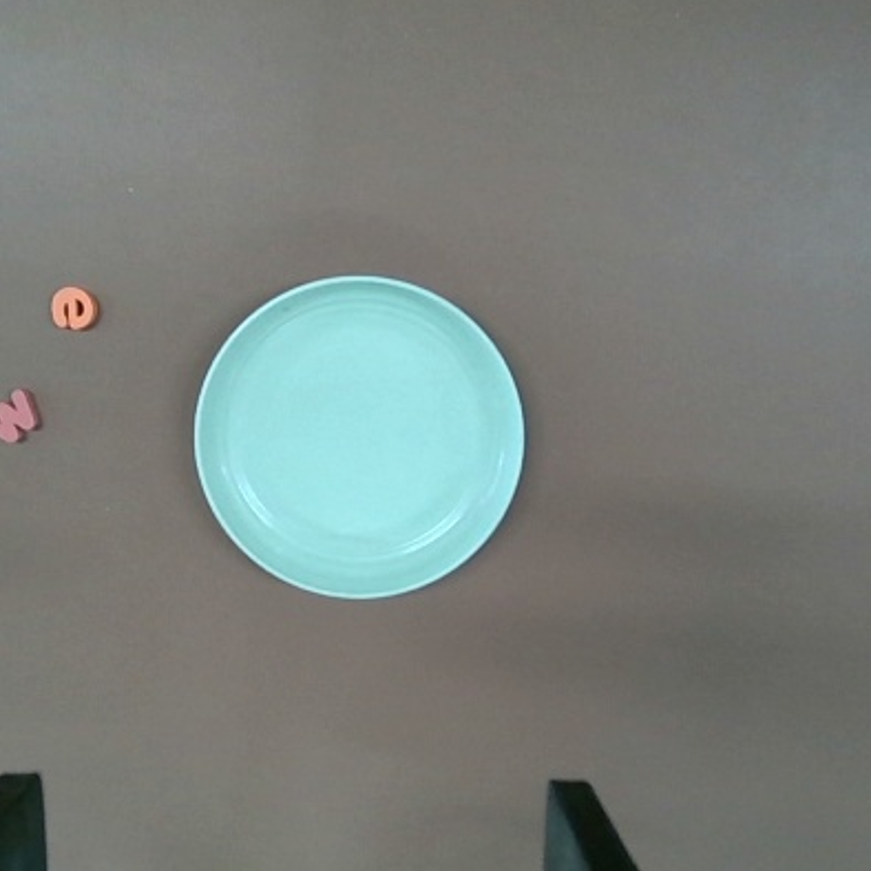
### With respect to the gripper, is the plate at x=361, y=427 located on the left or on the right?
right

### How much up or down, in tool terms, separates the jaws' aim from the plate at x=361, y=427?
53 mm up

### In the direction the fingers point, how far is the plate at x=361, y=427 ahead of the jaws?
381 mm

